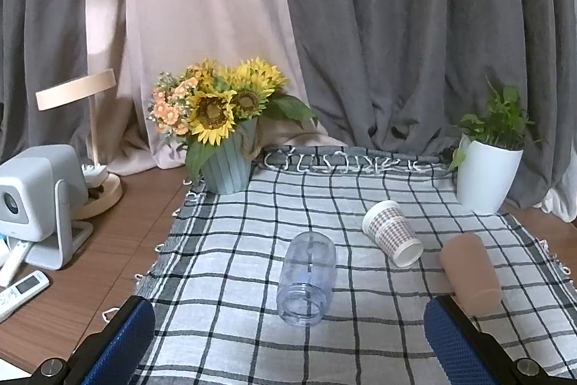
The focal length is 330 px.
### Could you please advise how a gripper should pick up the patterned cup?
Please grip it gently around its sides, as squeezing too hard could crush a light cup like this.

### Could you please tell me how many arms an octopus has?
An octopus has eight arms.

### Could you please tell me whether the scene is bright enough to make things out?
Yes, the scene is evenly lit and the main things in it are easy to make out.

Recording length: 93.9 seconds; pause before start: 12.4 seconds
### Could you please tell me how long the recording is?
93.9 seconds.

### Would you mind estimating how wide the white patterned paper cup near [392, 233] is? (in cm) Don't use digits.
six centimetres

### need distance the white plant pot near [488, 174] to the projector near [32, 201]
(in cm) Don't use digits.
eighty-one centimetres

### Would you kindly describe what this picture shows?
A gripper's two fingers reach over a checked cloth holding a clear container, a patterned cup and a brownish-pink cylinder, with sunflowers, a potted plant and curtains behind and a projector to the left.

